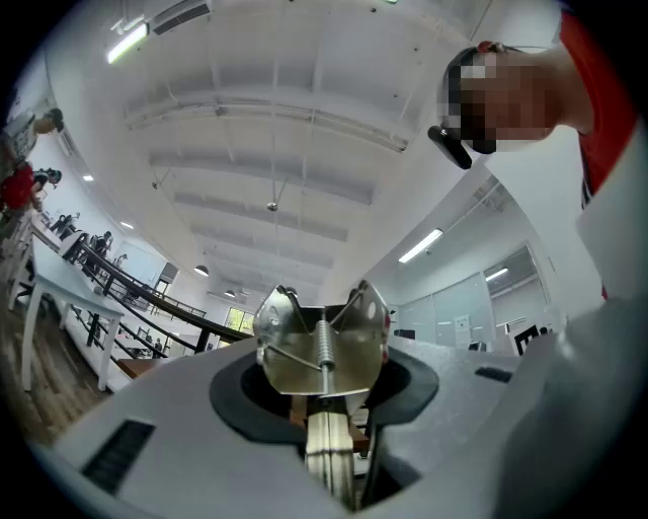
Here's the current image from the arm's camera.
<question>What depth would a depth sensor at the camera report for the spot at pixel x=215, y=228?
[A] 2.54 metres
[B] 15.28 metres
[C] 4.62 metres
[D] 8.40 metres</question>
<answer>C</answer>
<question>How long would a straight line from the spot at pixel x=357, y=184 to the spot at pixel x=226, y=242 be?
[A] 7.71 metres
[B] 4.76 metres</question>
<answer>B</answer>
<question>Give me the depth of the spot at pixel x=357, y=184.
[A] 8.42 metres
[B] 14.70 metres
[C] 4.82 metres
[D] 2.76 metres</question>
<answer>D</answer>
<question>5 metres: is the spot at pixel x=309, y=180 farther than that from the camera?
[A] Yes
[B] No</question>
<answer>B</answer>
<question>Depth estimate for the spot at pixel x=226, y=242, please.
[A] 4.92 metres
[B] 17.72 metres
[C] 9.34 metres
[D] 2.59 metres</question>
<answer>A</answer>
